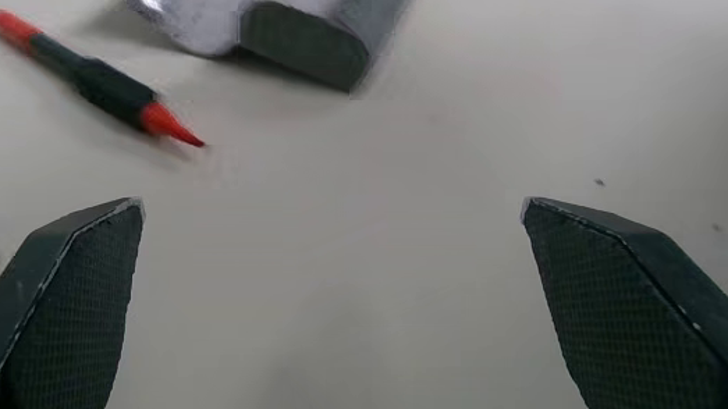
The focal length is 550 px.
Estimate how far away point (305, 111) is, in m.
0.213
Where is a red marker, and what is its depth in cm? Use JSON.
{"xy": [130, 100], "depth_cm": 20.5}
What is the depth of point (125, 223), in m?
0.093
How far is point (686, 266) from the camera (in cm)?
6.9
